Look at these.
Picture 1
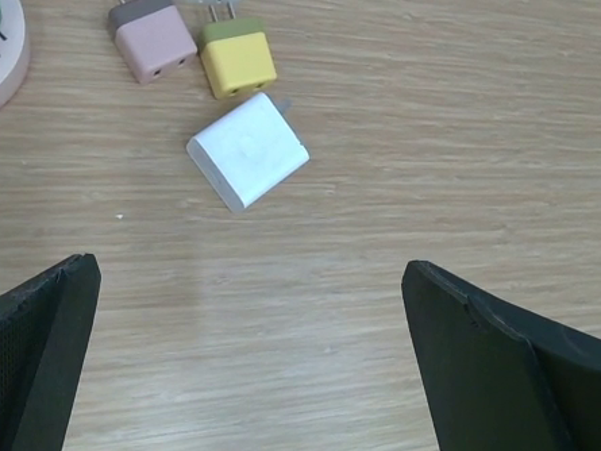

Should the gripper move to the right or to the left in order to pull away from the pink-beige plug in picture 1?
right
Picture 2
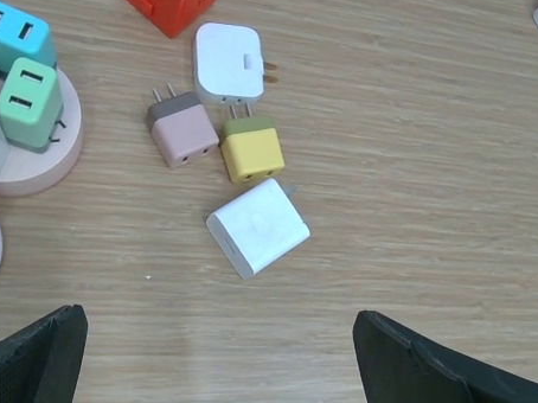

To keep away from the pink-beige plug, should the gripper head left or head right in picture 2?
right
